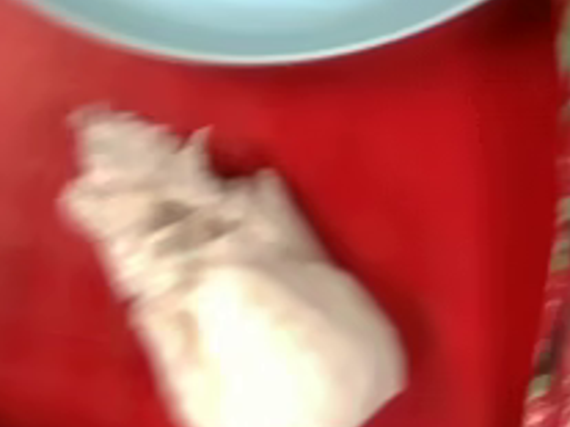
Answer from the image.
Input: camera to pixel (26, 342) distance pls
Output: 21.9 centimeters
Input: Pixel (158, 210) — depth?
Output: 18.7 centimeters
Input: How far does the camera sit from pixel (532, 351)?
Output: 20.9 centimeters
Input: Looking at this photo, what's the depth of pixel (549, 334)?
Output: 20.5 centimeters
